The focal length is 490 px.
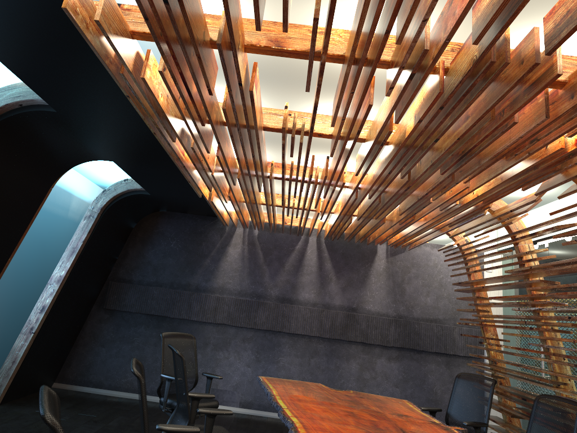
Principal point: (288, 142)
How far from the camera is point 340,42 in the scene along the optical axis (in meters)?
2.94

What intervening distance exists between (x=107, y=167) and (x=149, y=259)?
1.77m

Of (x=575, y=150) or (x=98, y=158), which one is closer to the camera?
(x=575, y=150)

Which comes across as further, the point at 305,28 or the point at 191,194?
the point at 191,194

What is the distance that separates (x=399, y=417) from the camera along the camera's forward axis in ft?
15.4

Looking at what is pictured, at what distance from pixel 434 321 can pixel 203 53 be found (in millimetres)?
7271

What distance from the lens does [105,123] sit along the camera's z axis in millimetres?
4491

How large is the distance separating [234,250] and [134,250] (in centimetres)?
176

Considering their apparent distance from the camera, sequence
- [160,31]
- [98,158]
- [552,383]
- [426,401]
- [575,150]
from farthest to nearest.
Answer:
1. [426,401]
2. [98,158]
3. [552,383]
4. [575,150]
5. [160,31]

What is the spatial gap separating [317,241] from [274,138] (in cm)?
348

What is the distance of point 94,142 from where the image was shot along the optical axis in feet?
16.8

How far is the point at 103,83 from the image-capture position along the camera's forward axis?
3.61 metres

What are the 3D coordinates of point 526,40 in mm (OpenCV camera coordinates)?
(1223, -521, 2538)

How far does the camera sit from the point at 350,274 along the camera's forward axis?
8.65 meters

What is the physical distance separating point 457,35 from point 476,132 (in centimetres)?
68

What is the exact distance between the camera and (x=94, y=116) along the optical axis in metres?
4.36

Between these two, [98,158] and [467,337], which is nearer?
[98,158]

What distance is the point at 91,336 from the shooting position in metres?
8.26

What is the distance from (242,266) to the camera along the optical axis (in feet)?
28.4

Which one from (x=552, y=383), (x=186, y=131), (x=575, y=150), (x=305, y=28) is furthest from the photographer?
(x=552, y=383)

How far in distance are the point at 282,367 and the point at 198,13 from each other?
7.10m

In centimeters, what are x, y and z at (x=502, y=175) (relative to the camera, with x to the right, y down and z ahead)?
(187, 29, 432)

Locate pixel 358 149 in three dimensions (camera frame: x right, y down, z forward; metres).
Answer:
(0.83, 0.08, 5.92)
